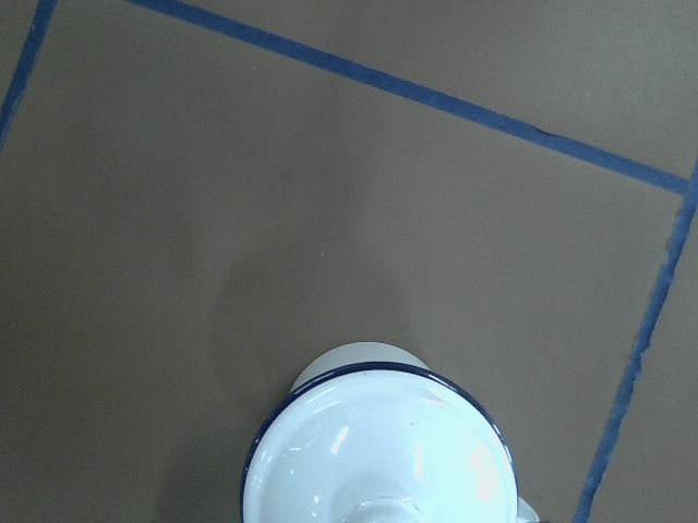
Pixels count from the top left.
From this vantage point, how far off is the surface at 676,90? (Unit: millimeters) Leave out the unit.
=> 300
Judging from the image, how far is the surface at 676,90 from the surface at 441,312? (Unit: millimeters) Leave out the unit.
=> 193
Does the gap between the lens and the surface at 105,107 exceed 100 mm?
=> Yep.
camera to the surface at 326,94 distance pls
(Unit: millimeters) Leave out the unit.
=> 296
